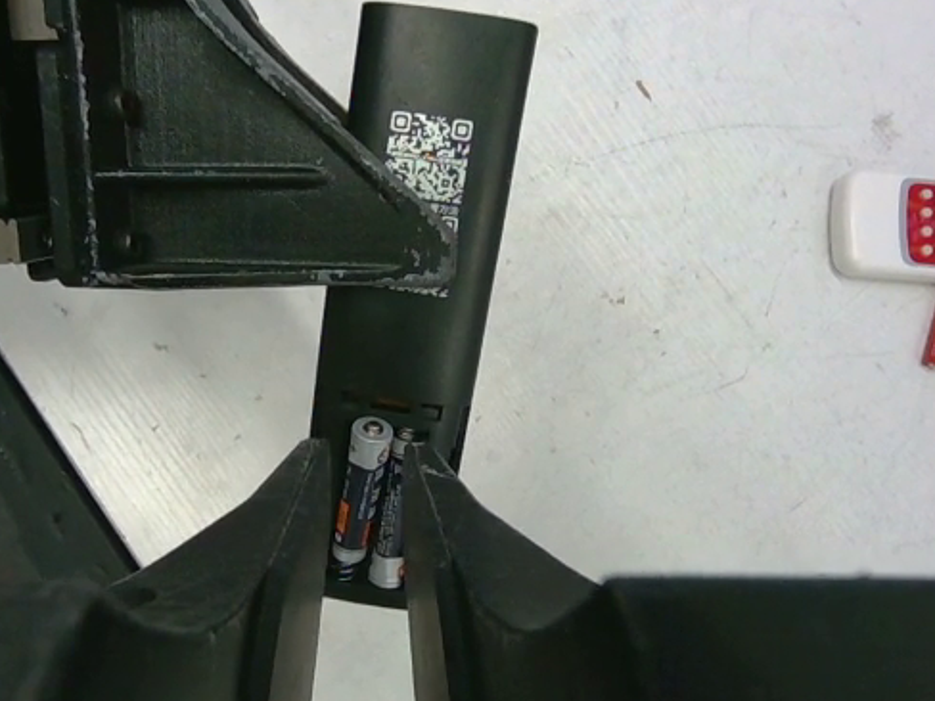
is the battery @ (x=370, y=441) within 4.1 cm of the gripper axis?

yes

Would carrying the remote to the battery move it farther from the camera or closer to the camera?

closer

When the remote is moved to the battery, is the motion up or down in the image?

down

